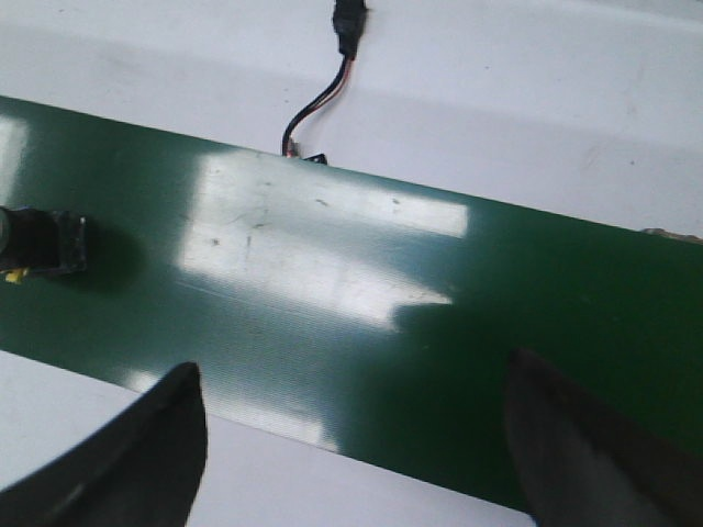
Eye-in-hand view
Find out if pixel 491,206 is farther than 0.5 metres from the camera No
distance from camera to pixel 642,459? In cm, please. Estimated at 7.3 centimetres.
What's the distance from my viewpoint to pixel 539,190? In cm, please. That's 33.3 centimetres.
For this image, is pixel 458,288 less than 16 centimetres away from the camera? No
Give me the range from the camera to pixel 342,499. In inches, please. That's 13.1 inches.
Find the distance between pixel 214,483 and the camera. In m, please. About 0.342 metres from the camera.
